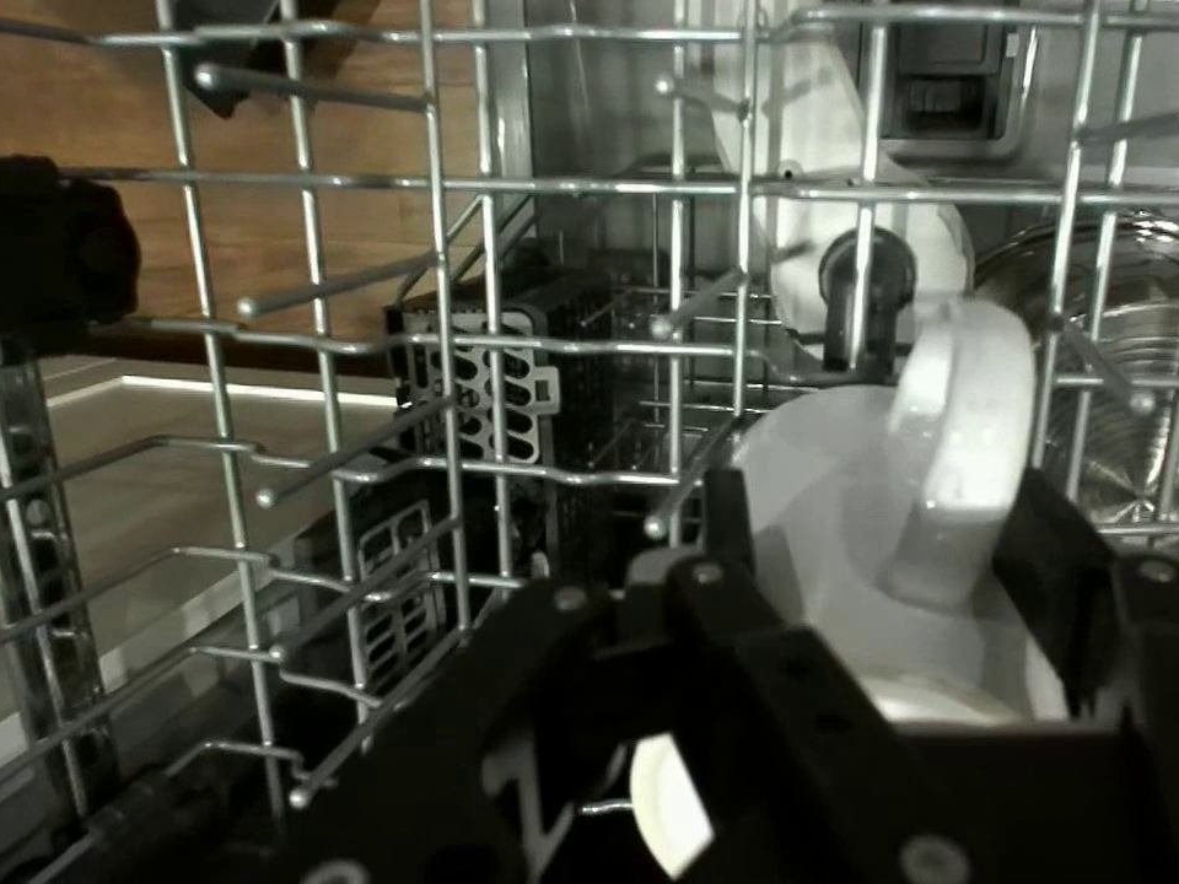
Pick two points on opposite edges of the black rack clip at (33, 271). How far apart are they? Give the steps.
Real size ≈ 5.5 cm
Opposite edges: (33, 157), (33, 350)
Apparent size = 350 - 157 = 193 px
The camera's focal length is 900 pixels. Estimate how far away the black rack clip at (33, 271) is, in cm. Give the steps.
Depth = focal length * real size / apparent size = 900 * 5.5 / 193 = 25.6 cm
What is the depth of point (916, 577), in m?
0.159
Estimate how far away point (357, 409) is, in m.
0.755
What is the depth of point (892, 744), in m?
0.086
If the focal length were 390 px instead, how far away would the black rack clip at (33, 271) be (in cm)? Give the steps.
Depth = focal length * real size / apparent size = 390 * 5.5 / 193 = 11.1 cm
